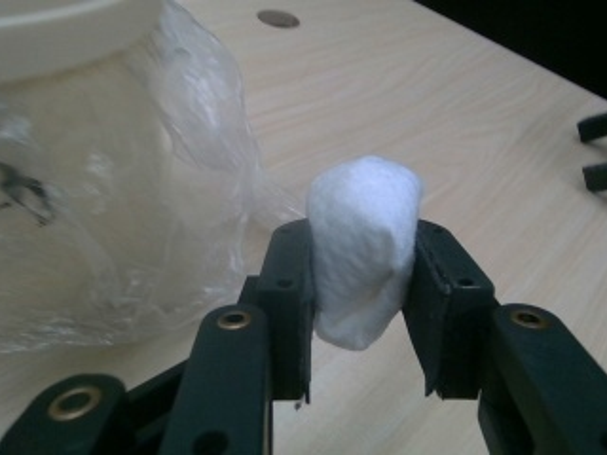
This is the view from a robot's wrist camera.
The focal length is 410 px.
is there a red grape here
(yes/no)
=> No
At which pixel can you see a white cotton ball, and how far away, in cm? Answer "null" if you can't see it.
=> x=365, y=249, 9.0 cm
